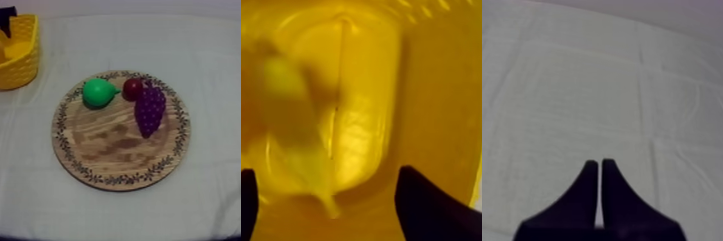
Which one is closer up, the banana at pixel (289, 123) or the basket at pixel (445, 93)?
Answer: The basket.
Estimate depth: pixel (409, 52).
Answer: 26.7 cm.
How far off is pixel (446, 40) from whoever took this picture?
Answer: 21.3 cm.
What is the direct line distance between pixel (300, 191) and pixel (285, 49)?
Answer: 13.6 cm.
